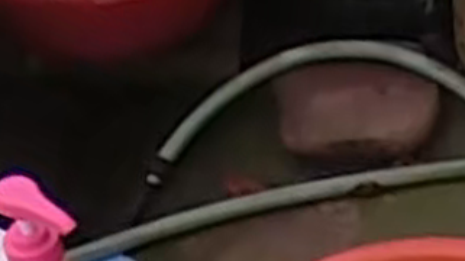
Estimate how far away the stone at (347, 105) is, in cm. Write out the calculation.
Edges: (277, 110), (440, 110)
Physical size ≈ 16.9 cm
Apparent size = 440 - 277 = 163 px
Focal length ≈ 1140 px
Distance = focal length · physical size / apparent size = 1140 · 16.9 / 163 = 118.2 cm
